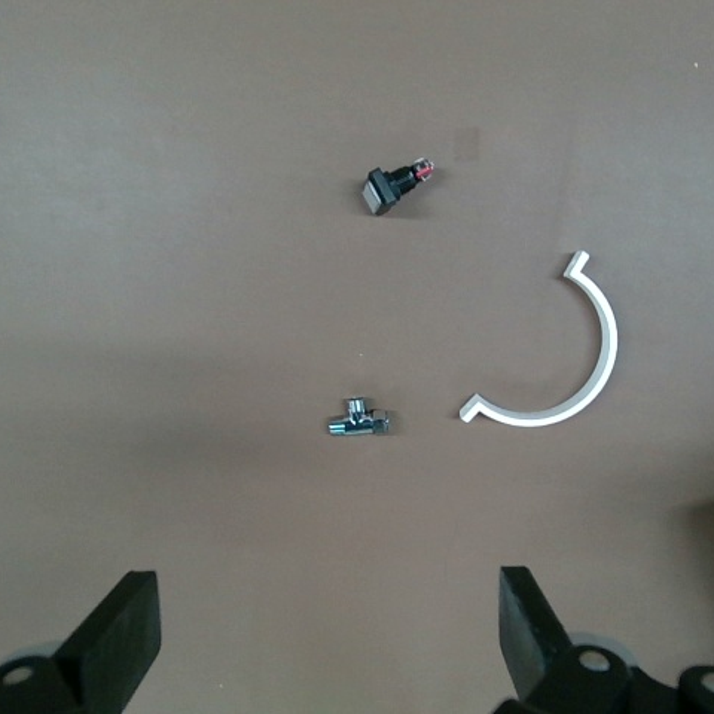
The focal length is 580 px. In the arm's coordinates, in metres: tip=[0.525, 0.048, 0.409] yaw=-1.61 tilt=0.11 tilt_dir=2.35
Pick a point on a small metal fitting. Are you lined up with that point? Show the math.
Small metal fitting: pixel (363, 420)
Spot straight below the gripper: (390, 354)
Error right in the picture ~ -0.027 m
Error up in the picture ~ -0.063 m
Picture right, in the arm's axes = (cos(yaw), sin(yaw)) = (cos(-1.61), sin(-1.61)) = (-0.039, -0.999)
Picture up, in the arm's axes = (-sin(yaw), cos(yaw)) = (0.999, -0.039)
Move = error right * picture right + error up * picture up = -0.027 * (-0.039, -0.999) + (-0.063) * (0.999, -0.039) = (-0.062, 0.029) m
Goal = tip + move = (0.525, 0.048) + (-0.062, 0.029) = (0.463, 0.077) m
Distance to move = sqrt((-0.062)**2 + 0.029**2) = 0.068 m
Lined up (within 0.02 m)? 0.068 >= 0.02, so no
